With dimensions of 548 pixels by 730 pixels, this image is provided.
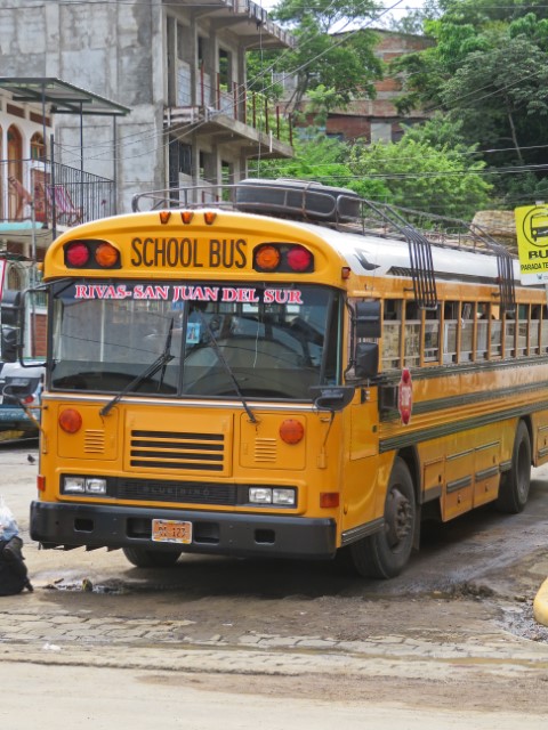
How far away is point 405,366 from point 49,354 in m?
3.09

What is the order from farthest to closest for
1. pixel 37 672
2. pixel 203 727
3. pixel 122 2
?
pixel 122 2 → pixel 37 672 → pixel 203 727

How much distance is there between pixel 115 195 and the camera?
32562mm

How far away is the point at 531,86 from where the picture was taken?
51.6 metres

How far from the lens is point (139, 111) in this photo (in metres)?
34.5

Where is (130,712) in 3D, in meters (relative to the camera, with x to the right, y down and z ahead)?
(-0.73, 1.77, 6.59)

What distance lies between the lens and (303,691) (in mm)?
7262

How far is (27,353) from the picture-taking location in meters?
28.4

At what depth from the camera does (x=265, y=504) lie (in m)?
9.37

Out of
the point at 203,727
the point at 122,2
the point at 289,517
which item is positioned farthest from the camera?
the point at 122,2

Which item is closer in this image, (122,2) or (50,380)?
(50,380)

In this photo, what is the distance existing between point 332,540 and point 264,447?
83 centimetres

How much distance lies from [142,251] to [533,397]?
24.9ft

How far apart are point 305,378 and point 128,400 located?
134cm

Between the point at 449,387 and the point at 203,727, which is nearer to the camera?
the point at 203,727

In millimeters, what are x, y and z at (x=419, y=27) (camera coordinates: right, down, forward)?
(8935, -20709, 79500)

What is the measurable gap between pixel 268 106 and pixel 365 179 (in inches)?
236

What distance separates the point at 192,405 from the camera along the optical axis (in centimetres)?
948

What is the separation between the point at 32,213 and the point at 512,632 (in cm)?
1985

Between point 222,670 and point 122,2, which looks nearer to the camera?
point 222,670

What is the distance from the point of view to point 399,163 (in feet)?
161

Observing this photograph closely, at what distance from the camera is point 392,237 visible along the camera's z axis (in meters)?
11.7

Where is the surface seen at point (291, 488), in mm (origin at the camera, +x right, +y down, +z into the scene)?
(128, 894, 9352)
